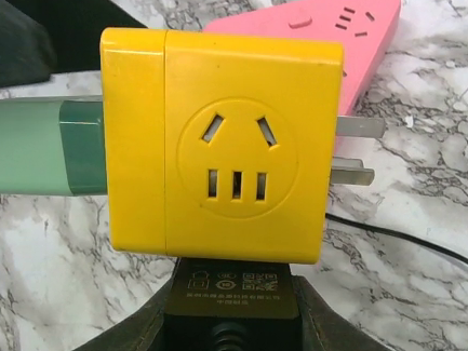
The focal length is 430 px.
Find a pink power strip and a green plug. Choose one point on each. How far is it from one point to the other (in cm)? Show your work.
Pink power strip: pixel (358, 16), depth ≈ 27.3 cm
Green plug: pixel (19, 146), depth ≈ 11.6 cm
Offset across the image ≈ 17.4 cm
Depth offset = 27.3 - 11.6 = 15.7 cm
Straight-line distance = √(offset across the image² + depth offset²) = √(17.4² + 15.7²) = 23.4 cm
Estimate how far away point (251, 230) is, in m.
0.117
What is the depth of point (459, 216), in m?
0.255
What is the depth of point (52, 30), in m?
0.171
